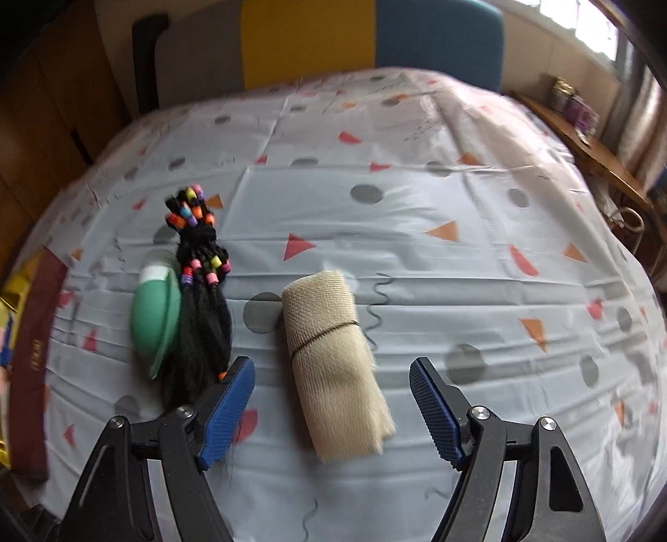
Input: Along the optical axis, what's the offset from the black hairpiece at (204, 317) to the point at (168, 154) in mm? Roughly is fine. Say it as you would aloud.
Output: One hundred seventy-seven millimetres.
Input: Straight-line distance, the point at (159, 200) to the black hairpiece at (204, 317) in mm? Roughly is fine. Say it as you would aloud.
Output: Two hundred twelve millimetres.
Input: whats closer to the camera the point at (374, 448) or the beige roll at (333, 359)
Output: The point at (374, 448).
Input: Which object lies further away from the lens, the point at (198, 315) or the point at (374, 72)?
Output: The point at (374, 72).
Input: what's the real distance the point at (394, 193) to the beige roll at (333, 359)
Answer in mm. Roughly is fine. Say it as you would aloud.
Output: One hundred seventy-three millimetres.
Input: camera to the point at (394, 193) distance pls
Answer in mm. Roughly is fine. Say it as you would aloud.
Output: Two hundred twenty-six millimetres.
